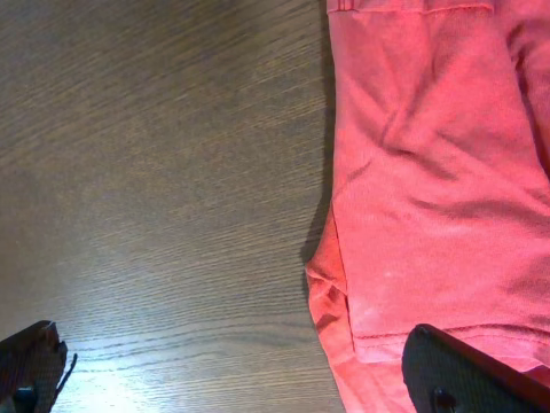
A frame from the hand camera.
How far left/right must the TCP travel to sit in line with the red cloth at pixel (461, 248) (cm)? Right: 11.8 centimetres.
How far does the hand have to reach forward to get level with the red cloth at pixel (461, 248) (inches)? About 3.7 inches.
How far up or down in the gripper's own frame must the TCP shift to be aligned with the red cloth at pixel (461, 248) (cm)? Down: 2.8 centimetres.
